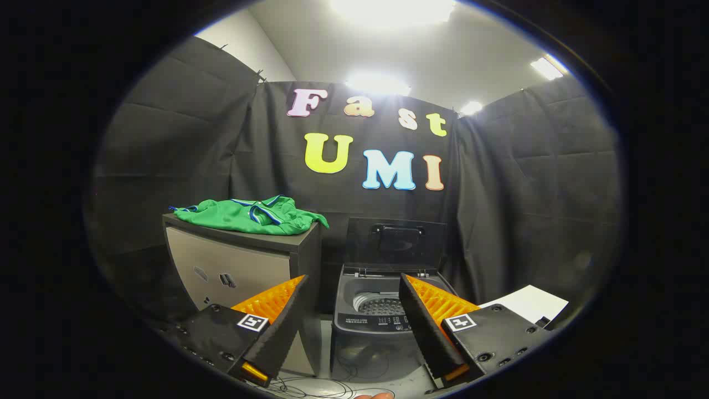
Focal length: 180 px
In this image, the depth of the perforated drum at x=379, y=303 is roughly 526 millimeters.
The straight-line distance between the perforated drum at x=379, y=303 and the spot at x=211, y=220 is 566 millimeters.
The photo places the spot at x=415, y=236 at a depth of 624 millimeters.
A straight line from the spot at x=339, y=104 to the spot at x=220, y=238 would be 1318 millimeters long.
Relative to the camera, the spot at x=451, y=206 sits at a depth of 1243 millimeters.
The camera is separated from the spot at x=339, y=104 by 1167 millimeters.
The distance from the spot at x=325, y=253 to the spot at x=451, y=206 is 978 millimeters.
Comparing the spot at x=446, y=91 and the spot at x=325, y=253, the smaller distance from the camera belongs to the spot at x=325, y=253.
